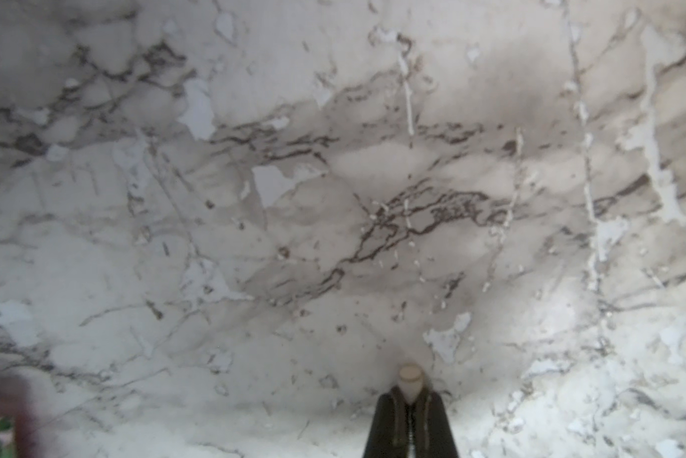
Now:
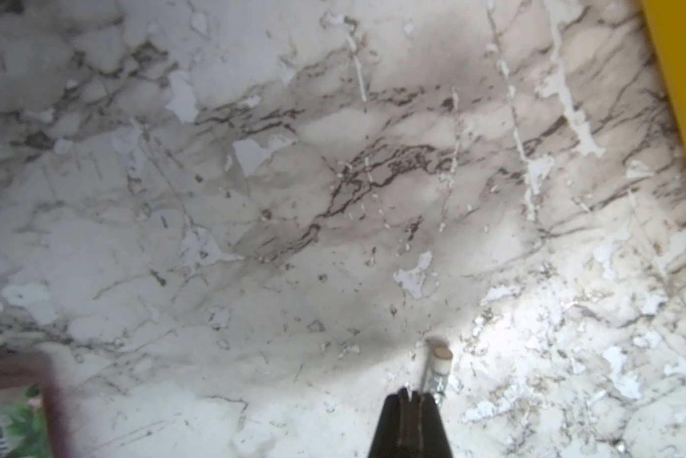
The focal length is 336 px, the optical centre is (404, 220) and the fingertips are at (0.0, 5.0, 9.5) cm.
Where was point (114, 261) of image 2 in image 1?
[106, 287]
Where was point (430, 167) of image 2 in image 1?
[480, 218]
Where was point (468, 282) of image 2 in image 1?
[509, 351]
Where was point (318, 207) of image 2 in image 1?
[344, 251]
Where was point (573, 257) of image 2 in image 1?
[635, 336]
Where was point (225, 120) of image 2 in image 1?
[245, 141]
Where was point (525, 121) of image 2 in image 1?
[599, 176]
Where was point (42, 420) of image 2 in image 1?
[12, 457]
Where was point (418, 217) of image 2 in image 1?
[460, 273]
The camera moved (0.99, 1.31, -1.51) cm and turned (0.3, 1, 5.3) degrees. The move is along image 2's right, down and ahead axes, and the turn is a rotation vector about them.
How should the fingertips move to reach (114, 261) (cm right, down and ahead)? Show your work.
Same point in image 1: (106, 287)
Lens distortion: small
Corrected for the turn = (106, 287) rotated by (-0.3, -1, -5.3) degrees = (103, 318)
Shift in y = 318 − 261 = 57 px
Pixels from centre = 318 − 220 = 98 px
Depth = (focal length × move down − pixels from centre × move ahead) / shift = (336 × 1.31 − 98 × (-1.51)) / 57 = (440.16 − (-147.98)) / 57 = 588.14 / 57 = 10.3 cm
Right of the camera = (x − centre x) × depth / focal length = (114 − 404) × 10.3 / 336 = -8.9 cm
Down from the camera = (y − centre y) × depth / focal length = (261 − 220) × 10.3 / 336 = 1.3 cm
From the fingertips = (right, down, depth) − fingertips = (-8.9, 1.3, 10.3) − (0.0, 5.0, 9.5) = (-8.9, -3.7, 0.8) cm
If I closed now, would that point be between the fingertips? no
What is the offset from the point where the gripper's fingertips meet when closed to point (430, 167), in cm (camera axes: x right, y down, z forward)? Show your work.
Same point in image 1: (480, 218)
Lens distortion: small
Corrected for the turn = (480, 218) rotated by (-0.3, -1, -5.3) degrees = (473, 213)
Shift in y = 213 − 167 = 46 px
Pixels from centre = 213 − 220 = -7 px
Depth = (focal length × move down − pixels from centre × move ahead) / shift = (336 × 1.31 − (-7) × (-1.51)) / 46 = (440.16 − 10.57) / 46 = 429.59 / 46 = 9.3 cm
Right of the camera = (x − centre x) × depth / focal length = (430 − 404) × 9.3 / 336 = 0.7 cm
Down from the camera = (y − centre y) × depth / focal length = (167 − 220) × 9.3 / 336 = -1.5 cm
From the fingertips = (right, down, depth) − fingertips = (0.7, -1.5, 9.3) − (0.0, 5.0, 9.5) = (0.7, -6.5, -0.2) cm
If I closed now, would that point be between the fingertips? no
